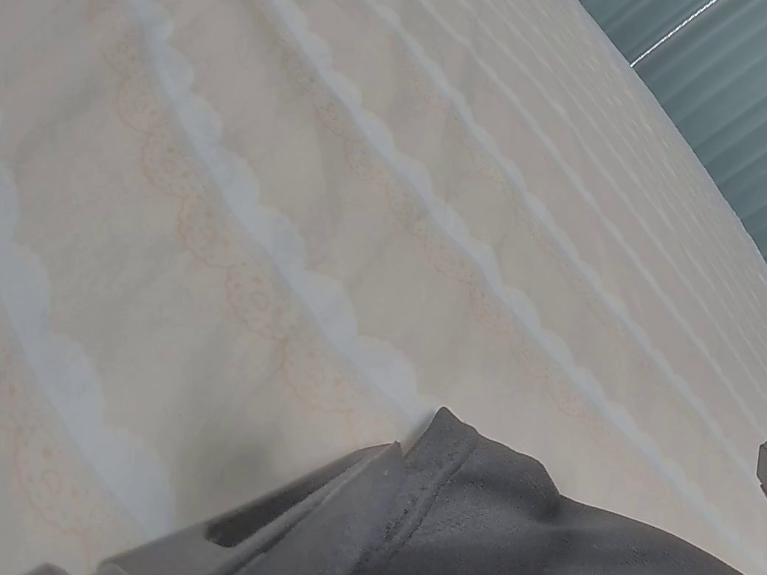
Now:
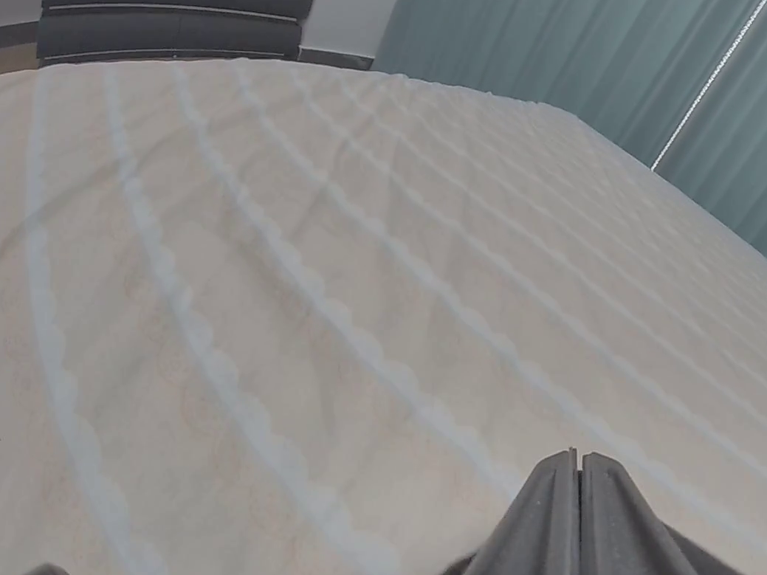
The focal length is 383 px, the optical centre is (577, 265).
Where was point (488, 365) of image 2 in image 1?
[499, 187]
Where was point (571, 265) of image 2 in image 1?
[569, 121]
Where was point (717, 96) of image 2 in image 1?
[715, 18]
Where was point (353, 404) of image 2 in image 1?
[361, 188]
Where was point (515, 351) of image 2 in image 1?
[523, 182]
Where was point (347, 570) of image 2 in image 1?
[352, 384]
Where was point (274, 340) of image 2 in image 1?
[270, 98]
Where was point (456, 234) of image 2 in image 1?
[467, 52]
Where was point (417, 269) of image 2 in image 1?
[430, 72]
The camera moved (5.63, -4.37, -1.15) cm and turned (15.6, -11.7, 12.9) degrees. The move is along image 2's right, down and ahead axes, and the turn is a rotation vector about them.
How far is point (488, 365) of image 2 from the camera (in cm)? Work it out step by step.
Same point in image 1: (499, 187)
Lens distortion: small
Without the rotation = (499, 187) rotated by (-15.6, 11.7, -12.9) degrees = (575, 302)
Disparity in x = 575 − 488 = 87 px
Pixels from centre = 575 − 577 = -2 px
Depth = (focal length × move right − pixels from centre × move ahead) ÷ disparity = (383 × 5.63 − (-2) × (-1.15)) ÷ 87 = (2156.29 − 2.3) ÷ 87 = 2153.99 ÷ 87 = 24.8 cm
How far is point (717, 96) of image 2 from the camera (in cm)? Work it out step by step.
Same point in image 1: (715, 18)
Lens distortion: too large to triangulate
Estimated depth ≈ 136.1 cm
